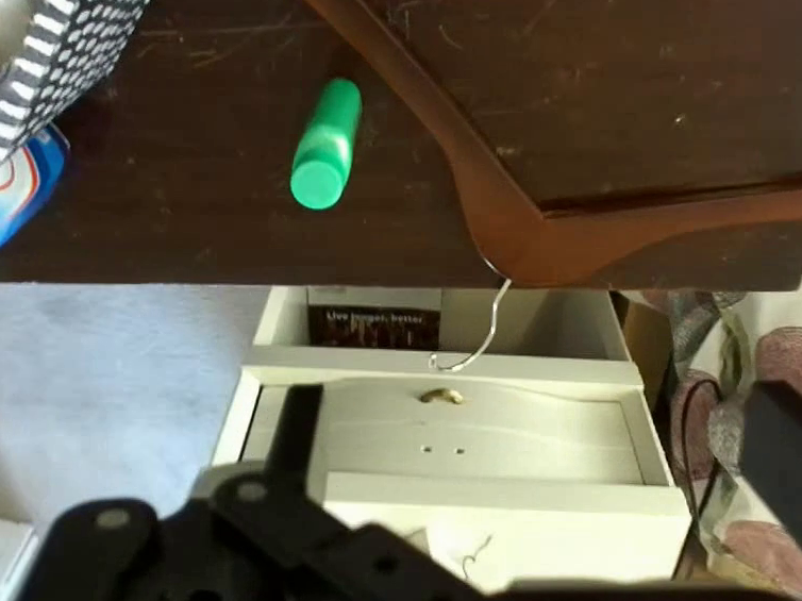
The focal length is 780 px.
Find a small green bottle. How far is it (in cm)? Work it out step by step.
Pixel: (323, 161)
Endpoints: (302, 137), (352, 150)
Size in the image = √((352 - 302)² + (150 - 137)²) = 52 px
Physical size ≈ 2.2 cm
Distance from the camera = focal length · physical size / size in the image = 780 · 2.2 / 52 = 33.0 cm
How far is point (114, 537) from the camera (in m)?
0.101
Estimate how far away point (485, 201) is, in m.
0.433
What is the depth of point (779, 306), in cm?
85.5
